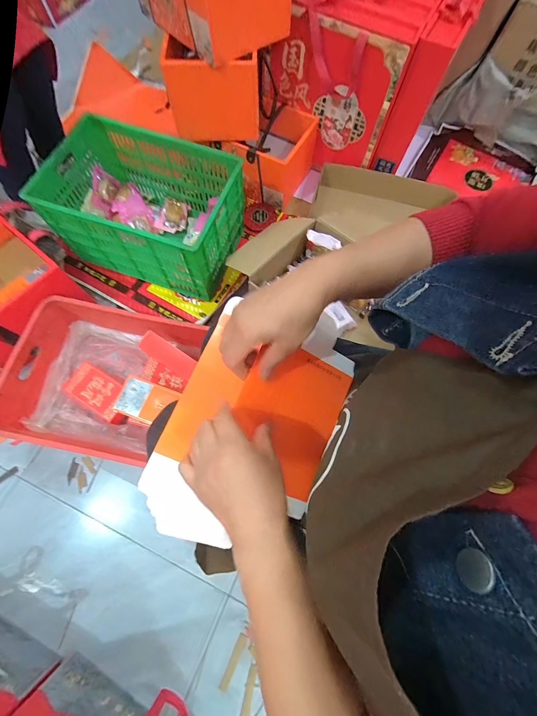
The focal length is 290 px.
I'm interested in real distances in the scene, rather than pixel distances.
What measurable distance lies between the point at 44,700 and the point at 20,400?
595 millimetres

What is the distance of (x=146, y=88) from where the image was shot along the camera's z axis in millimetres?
1188

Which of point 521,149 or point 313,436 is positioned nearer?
point 313,436

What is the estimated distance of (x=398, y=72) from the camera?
77.1 centimetres

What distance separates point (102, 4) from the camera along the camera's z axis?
1286 mm

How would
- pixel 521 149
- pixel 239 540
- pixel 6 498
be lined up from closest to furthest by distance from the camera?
pixel 239 540 → pixel 6 498 → pixel 521 149

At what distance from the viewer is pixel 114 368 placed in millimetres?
832

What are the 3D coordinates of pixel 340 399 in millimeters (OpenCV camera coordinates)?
(94, 54, 373)

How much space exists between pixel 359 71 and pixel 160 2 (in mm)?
535

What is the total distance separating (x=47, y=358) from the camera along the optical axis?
30.80 inches

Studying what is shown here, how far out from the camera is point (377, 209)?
1.117 m

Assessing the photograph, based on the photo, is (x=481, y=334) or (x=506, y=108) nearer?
(x=481, y=334)

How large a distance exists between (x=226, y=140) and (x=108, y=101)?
0.791 meters

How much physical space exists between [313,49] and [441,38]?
1.069 ft

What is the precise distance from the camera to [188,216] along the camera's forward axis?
1.008 m

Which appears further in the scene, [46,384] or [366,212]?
[366,212]

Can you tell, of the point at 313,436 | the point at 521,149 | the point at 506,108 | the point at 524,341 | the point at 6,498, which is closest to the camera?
the point at 524,341

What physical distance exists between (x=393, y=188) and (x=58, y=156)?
108.9cm

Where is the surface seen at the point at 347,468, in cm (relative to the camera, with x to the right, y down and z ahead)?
(5.6, 7.8, 20.2)

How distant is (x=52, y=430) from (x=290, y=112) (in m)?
1.238

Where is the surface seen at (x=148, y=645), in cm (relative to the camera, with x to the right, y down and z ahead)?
(-27.1, 64.9, 64.8)

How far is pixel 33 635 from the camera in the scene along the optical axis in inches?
25.62

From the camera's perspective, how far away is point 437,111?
1161mm
